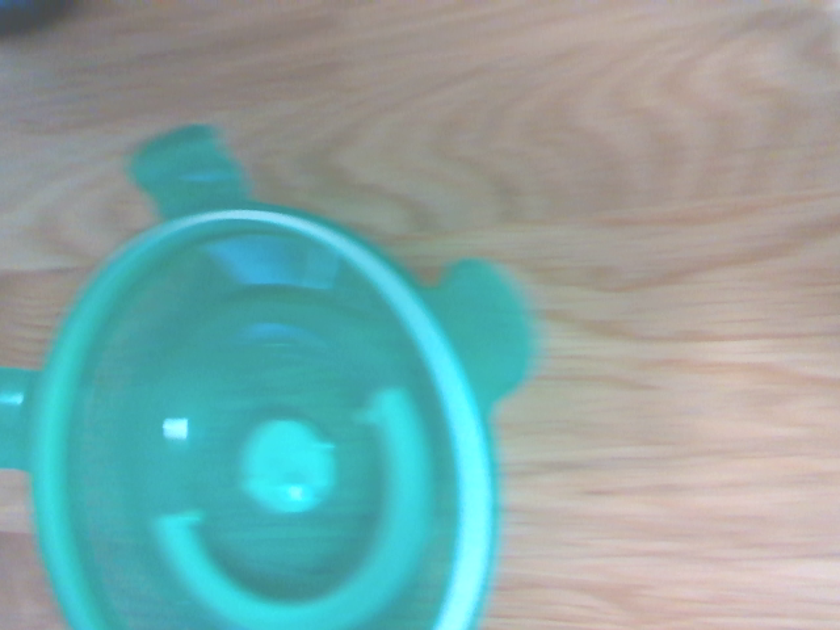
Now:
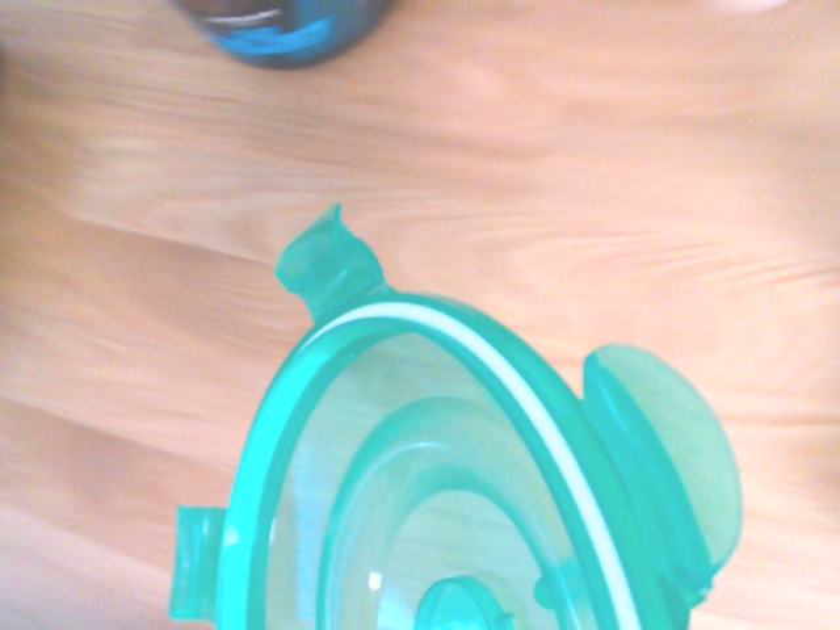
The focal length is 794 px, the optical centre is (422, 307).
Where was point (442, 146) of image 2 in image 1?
[251, 48]
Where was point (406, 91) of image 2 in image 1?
out of view
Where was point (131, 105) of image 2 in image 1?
out of view
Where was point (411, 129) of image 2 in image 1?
[210, 41]
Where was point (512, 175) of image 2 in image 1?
[341, 52]
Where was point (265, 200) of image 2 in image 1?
[70, 190]
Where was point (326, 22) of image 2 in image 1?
out of view
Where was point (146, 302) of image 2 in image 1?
out of view
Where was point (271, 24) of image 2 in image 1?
out of view
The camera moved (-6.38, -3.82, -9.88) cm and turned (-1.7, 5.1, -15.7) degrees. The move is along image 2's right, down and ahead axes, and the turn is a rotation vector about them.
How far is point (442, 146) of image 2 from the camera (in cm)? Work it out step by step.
Same point in image 1: (251, 48)
Lens distortion: small
With the camera's turn undone = (251, 48) rotated by (1.7, -5.1, 15.7) degrees = (257, -31)
Disparity in x = 257 − 442 = -185 px
Pixels from centre = 257 − 422 = -165 px
Depth = (focal length × move right − pixels from centre × move ahead) / disparity = (794 × (-6.38) − (-165) × (-9.88)) / (-185) = (-5065.72 − 1630.2) / (-185) = -6695.92 / (-185) = 36.2 cm
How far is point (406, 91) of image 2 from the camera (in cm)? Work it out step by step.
Same point in image 1: out of view, so can't triangulate
Depth ≈ 37.3 cm
